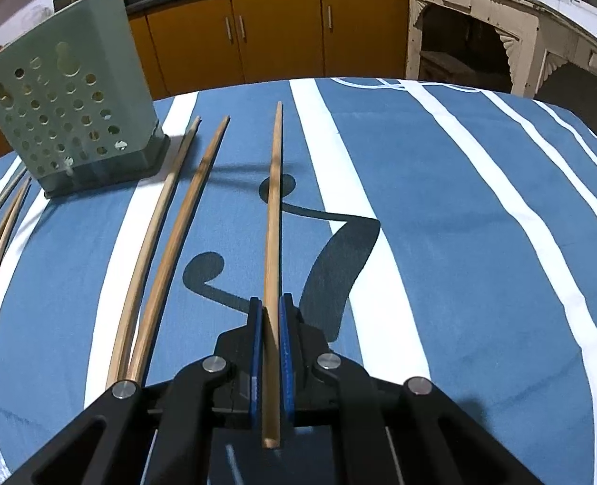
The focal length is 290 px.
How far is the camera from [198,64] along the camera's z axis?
109.6cm

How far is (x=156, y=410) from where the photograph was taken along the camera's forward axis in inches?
2.40

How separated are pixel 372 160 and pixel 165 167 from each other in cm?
15.6

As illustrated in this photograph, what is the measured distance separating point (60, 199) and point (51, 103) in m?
0.094

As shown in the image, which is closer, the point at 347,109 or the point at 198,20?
the point at 347,109

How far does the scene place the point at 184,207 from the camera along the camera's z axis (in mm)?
171

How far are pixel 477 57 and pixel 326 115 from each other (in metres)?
1.330

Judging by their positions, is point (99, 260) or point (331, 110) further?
point (331, 110)

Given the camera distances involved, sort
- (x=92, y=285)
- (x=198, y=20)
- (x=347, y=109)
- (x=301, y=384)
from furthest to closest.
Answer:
(x=198, y=20), (x=347, y=109), (x=92, y=285), (x=301, y=384)

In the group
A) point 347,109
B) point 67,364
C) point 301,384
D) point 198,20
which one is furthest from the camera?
point 198,20

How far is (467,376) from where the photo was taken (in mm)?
106

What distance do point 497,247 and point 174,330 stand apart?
185 millimetres

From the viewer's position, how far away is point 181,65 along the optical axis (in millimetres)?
1078

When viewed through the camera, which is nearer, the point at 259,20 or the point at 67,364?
the point at 67,364

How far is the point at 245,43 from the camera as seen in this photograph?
1.053m

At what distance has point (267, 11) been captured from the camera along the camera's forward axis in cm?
94.6

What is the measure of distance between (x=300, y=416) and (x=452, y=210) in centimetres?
15.6

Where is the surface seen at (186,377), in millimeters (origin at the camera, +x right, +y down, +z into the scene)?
(-29, 36, 68)

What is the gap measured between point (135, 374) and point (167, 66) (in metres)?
1.389

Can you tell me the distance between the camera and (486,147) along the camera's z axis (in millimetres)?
216

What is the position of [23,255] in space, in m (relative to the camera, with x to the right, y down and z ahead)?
(-0.214, 0.013, 0.154)

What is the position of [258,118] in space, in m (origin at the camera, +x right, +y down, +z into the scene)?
(-0.034, -0.110, 0.243)

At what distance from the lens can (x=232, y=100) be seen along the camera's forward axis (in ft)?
0.886
